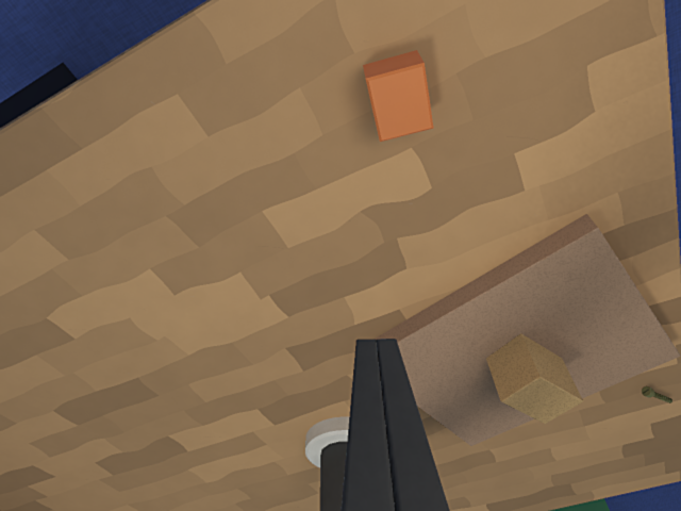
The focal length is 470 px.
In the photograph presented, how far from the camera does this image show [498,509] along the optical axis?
0.697 m

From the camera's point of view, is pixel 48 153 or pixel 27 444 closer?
pixel 48 153

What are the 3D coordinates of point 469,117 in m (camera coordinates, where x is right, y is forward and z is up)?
(0.089, 0.324, 0.095)

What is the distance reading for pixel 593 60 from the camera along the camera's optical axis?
0.993 feet

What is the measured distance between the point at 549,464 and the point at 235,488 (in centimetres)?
42.1

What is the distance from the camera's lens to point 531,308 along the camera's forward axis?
1.345 feet

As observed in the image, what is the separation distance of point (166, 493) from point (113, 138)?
52.1 centimetres

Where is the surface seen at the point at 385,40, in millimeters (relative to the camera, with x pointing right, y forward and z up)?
(28, 292, 134)

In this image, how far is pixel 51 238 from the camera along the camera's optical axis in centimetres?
37.8

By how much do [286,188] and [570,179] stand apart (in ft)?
0.708

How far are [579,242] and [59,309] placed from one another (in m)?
0.450

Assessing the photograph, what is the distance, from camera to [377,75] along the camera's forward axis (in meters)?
0.278

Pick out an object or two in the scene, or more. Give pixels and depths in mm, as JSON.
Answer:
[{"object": "block", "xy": [399, 95], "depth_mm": 283}, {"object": "box", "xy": [533, 379], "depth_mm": 394}, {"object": "bolt", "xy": [651, 393], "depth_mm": 510}]

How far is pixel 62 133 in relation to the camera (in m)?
0.324

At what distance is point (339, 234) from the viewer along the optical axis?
0.383m

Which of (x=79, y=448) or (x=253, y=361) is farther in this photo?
(x=79, y=448)

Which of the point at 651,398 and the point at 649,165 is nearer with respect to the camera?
the point at 649,165

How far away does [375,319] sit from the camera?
444 mm
